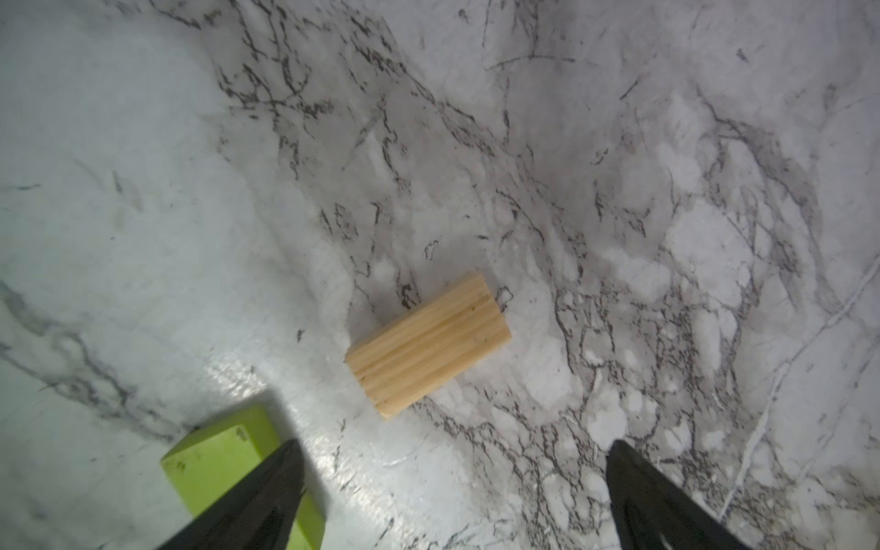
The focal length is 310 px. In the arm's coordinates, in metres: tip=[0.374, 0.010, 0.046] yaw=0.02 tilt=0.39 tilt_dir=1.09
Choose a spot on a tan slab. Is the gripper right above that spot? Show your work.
Tan slab: pixel (429, 349)
Where the gripper would land: (430, 392)
Offset right in the image: about -0.003 m
Offset up in the image: about 0.023 m
Image right, in the arm's axes = (cos(yaw), sin(yaw)) = (cos(0.02), sin(0.02)) = (1.000, 0.020)
Image up, in the arm's axes = (-sin(yaw), cos(yaw)) = (-0.020, 1.000)
Move = offset right * image right + offset up * image up = -0.003 * (1.000, 0.020) + 0.023 * (-0.020, 1.000) = (-0.003, 0.023) m
Goal = tip + move = (0.374, 0.010) + (-0.003, 0.023) = (0.371, 0.033) m
Distance to move = sqrt((-0.003)^2 + 0.023^2) = 0.023 m
Lined up (within 0.02 m)? 0.023 >= 0.02, so no
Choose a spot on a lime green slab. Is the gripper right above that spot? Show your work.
Lime green slab: pixel (219, 457)
Where the gripper would land: (430, 392)
Offset right in the image: about -0.078 m
Offset up in the image: about -0.009 m
Image right, in the arm's axes = (cos(yaw), sin(yaw)) = (cos(0.02), sin(0.02)) = (1.000, 0.020)
Image up, in the arm's axes = (-sin(yaw), cos(yaw)) = (-0.020, 1.000)
Move = offset right * image right + offset up * image up = -0.078 * (1.000, 0.020) + (-0.009) * (-0.020, 1.000) = (-0.078, -0.011) m
Goal = tip + move = (0.374, 0.010) + (-0.078, -0.011) = (0.296, -0.001) m
Distance to move = sqrt((-0.078)^2 + (-0.011)^2) = 0.079 m
Lined up (within 0.02 m)? 0.079 >= 0.02, so no
